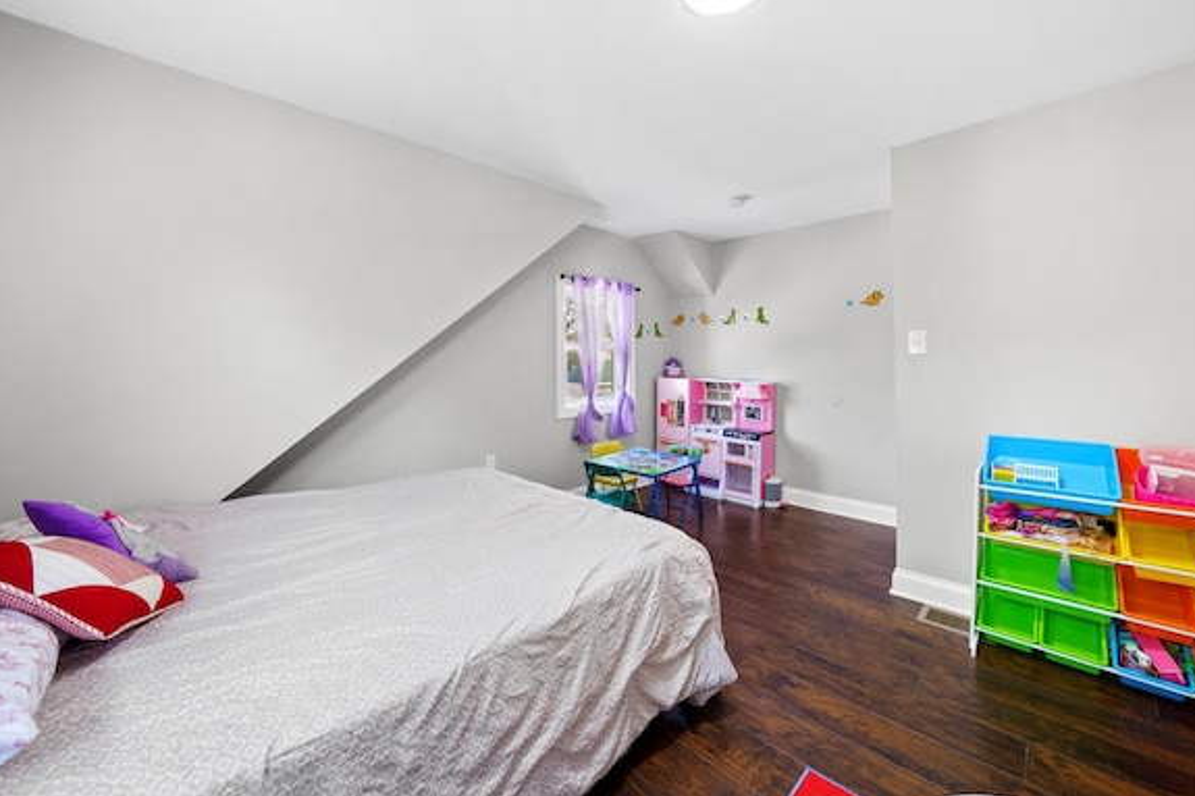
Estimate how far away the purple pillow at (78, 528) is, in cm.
128.2
